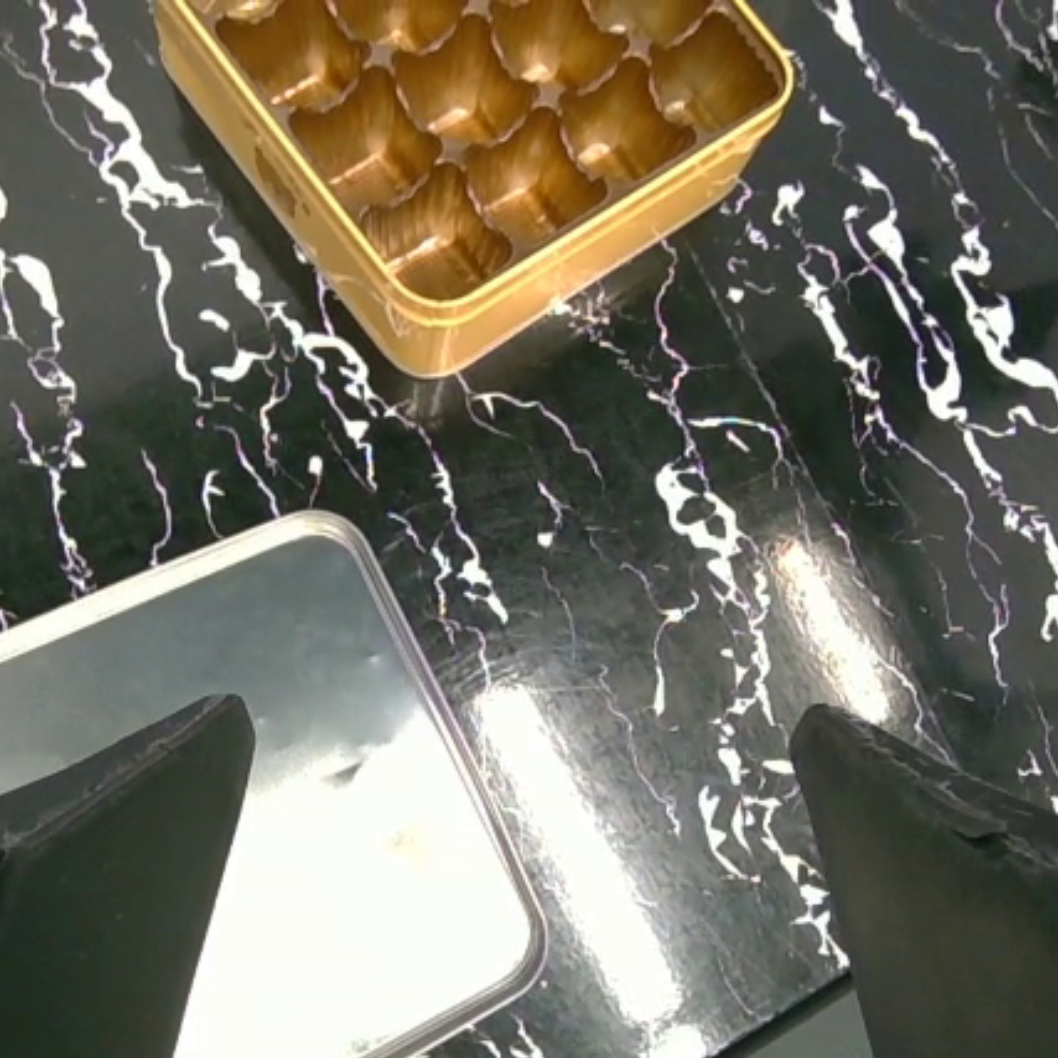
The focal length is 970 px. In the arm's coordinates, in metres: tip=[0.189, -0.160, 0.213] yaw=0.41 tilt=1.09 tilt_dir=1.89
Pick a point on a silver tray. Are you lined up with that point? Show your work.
Silver tray: pixel (375, 918)
Spot straight below the gripper: (426, 774)
Error right in the image ≈ -0.015 m
Error up in the image ≈ -0.049 m
Image right, in the arm's axes = (cos(yaw), sin(yaw)) = (cos(0.41), sin(0.41)) = (0.917, 0.399)
Image up, in the arm's axes = (-sin(yaw), cos(yaw)) = (-0.399, 0.917)
Move = error right × image right + error up × image up = -0.015 × (0.917, 0.399) + (-0.049) × (-0.399, 0.917) = (0.006, -0.051) m
Target = tip + move = (0.189, -0.160) + (0.006, -0.051) = (0.195, -0.211) m
Distance to move = √(0.006² + (-0.051)²) = 0.051 m
Lined up (within 0.02 m)? 0.051 ≥ 0.02, so no
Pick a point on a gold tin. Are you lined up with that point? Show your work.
Gold tin: pixel (464, 159)
Spot straight below the gripper: (426, 774)
Error right in the image ≈ 0.002 m
Error up in the image ≈ 0.210 m
Image right, in the arm's axes = (cos(yaw), sin(yaw)) = (cos(0.41), sin(0.41)) = (0.917, 0.399)
Image up, in the arm's axes = (-sin(yaw), cos(yaw)) = (-0.399, 0.917)
Move = error right × image right + error up × image up = 0.002 × (0.917, 0.399) + 0.210 × (-0.399, 0.917) = (-0.082, 0.193) m
Target = tip + move = (0.189, -0.160) + (-0.082, 0.193) = (0.107, 0.033) m
Distance to move = √((-0.082)² + 0.193²) = 0.210 m
Lined up (within 0.02 m)? 0.210 ≥ 0.02, so no
